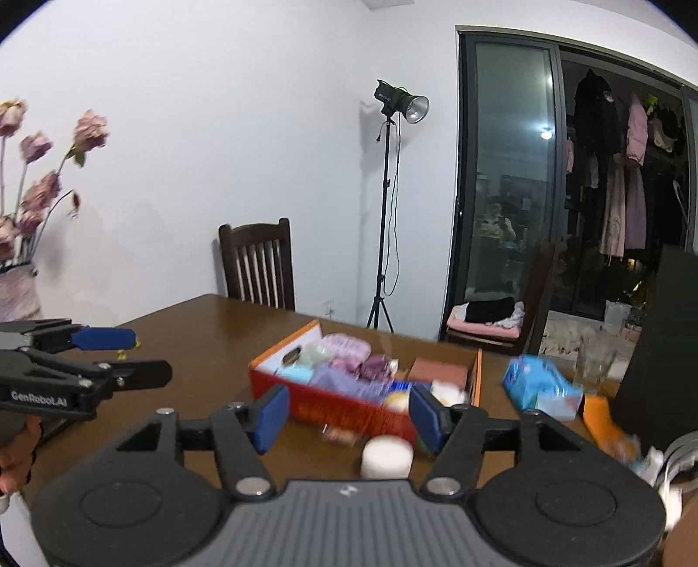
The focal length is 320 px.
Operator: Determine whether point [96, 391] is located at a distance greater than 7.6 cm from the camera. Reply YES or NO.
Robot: YES
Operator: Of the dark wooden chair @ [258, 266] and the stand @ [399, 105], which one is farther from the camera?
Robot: the stand
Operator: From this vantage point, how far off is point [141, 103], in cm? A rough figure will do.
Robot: around 60 cm
